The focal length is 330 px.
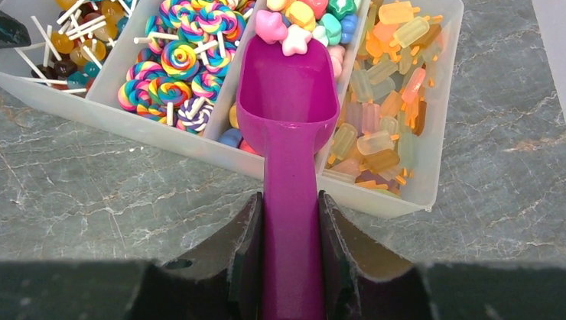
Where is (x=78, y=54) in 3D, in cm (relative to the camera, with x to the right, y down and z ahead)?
(-14.7, -7.6, 24.4)

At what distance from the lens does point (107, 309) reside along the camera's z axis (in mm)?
32

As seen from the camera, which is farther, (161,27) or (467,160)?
(467,160)

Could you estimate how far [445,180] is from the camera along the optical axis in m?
0.264

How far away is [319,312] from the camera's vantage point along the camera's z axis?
0.102m

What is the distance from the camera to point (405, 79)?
0.869 feet

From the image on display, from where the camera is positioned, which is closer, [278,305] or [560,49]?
[278,305]

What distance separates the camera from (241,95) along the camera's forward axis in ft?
0.637

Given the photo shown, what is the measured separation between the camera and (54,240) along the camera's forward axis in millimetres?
223

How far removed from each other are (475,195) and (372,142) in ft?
0.329

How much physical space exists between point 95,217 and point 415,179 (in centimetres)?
22.4

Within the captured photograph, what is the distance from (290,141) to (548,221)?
248 millimetres

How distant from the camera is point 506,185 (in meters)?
0.268

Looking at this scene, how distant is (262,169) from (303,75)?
7.1 centimetres

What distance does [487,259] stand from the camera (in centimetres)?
24.7

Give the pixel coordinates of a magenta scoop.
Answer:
(288, 117)

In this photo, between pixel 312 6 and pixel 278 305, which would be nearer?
pixel 278 305

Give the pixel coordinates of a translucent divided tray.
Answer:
(441, 94)

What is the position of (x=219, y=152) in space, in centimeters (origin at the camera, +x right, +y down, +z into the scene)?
(-4.0, -0.5, 21.3)
